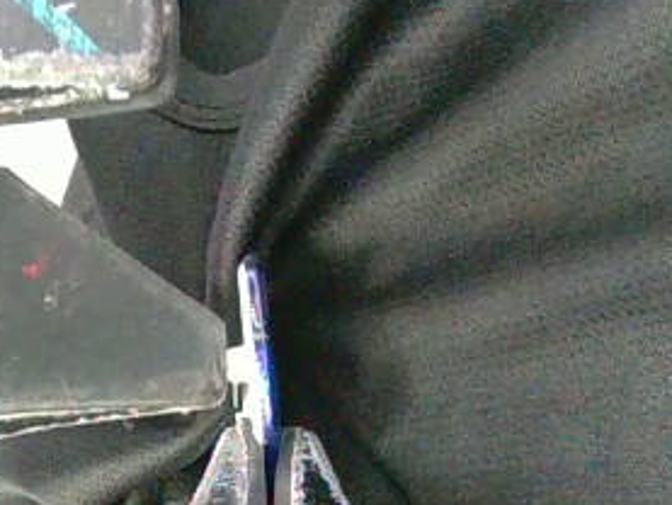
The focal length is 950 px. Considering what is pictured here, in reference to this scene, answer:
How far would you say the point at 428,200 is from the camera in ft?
0.505

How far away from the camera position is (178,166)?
0.197 metres

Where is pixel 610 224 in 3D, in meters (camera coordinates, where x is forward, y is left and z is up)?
(0.131, -0.037, 0.004)

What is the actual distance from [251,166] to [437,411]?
0.059 meters

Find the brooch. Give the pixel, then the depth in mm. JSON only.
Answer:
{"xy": [258, 345], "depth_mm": 153}

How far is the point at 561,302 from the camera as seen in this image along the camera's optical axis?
13.4cm

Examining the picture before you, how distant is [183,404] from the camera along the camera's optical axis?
138 millimetres

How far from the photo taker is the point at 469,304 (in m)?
0.145

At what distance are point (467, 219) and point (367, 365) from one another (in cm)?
3.0

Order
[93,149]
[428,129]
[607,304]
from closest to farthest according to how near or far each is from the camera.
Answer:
[607,304] < [428,129] < [93,149]

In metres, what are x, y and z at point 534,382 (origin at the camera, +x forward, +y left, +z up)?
(0.134, -0.028, -0.018)

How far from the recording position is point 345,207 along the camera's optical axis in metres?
0.167

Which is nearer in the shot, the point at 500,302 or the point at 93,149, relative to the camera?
the point at 500,302

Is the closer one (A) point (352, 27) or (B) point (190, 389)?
(B) point (190, 389)

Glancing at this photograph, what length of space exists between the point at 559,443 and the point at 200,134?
0.101 metres

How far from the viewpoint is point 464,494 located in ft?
0.455

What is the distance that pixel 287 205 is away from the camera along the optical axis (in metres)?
0.176

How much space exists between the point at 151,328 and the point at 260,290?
2.6 centimetres
